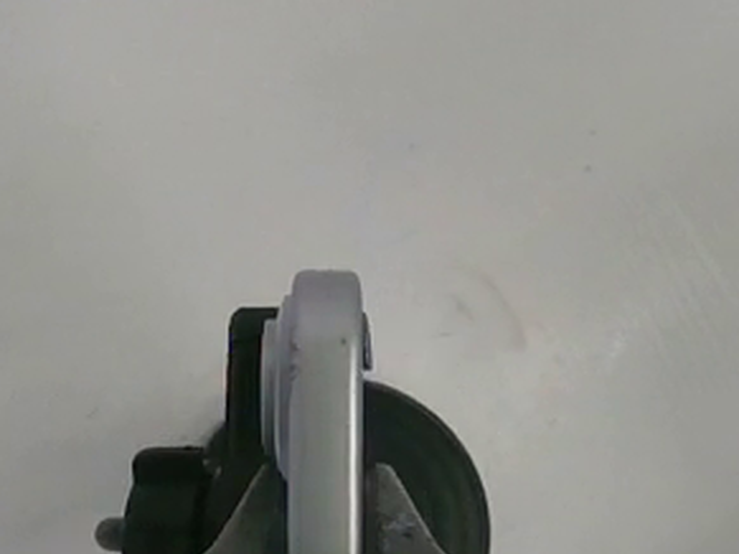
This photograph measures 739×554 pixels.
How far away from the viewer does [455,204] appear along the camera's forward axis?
1.372 feet

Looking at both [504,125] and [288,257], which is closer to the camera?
[288,257]

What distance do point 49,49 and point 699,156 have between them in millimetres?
279

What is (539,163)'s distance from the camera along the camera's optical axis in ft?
1.415

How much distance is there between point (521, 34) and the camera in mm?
444

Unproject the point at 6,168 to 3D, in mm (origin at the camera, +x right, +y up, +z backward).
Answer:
(-138, 41, -380)

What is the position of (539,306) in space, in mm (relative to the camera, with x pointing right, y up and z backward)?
(70, -13, -416)

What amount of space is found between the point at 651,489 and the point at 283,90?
223 millimetres

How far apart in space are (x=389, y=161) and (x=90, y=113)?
0.396 feet

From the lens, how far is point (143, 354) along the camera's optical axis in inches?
14.78

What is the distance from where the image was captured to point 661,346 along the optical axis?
424 mm

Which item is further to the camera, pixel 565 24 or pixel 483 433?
pixel 565 24

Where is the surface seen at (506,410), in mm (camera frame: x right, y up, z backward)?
(55, -54, -402)

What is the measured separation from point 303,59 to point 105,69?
3.14 inches

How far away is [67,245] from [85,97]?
0.196 ft

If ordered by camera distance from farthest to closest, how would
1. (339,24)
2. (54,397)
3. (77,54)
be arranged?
1. (339,24)
2. (77,54)
3. (54,397)

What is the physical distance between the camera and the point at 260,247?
39.5 centimetres

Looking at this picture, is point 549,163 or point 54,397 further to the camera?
point 549,163

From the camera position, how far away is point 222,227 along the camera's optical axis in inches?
15.49

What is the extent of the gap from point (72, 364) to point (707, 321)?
0.264 meters

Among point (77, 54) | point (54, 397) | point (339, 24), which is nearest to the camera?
point (54, 397)

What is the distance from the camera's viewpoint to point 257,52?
41.4cm

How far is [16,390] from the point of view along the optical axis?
0.362m
